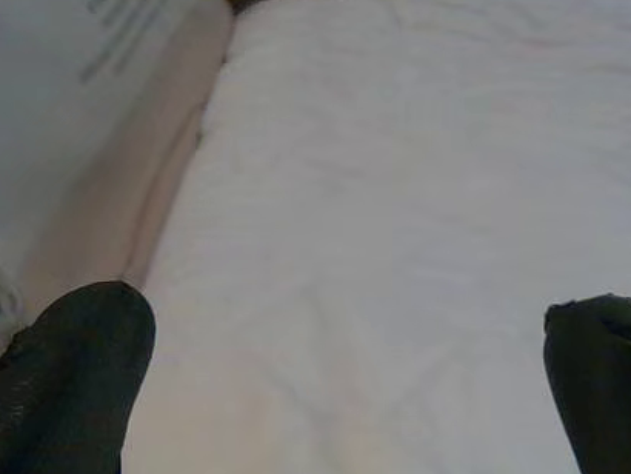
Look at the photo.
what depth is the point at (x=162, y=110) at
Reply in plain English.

In camera coordinates, the point at (x=162, y=110) has a depth of 70.8 cm.

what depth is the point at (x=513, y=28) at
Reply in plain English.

In camera coordinates, the point at (x=513, y=28) has a depth of 81.8 cm.

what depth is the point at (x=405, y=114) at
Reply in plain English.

In camera coordinates, the point at (x=405, y=114) has a depth of 67.2 cm.

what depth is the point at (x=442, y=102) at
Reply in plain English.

In camera coordinates, the point at (x=442, y=102) has a depth of 68.1 cm.

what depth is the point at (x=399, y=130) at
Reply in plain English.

In camera coordinates, the point at (x=399, y=130) has a depth of 64.5 cm.

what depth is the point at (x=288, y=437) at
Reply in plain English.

In camera coordinates, the point at (x=288, y=437) has a depth of 36.1 cm.

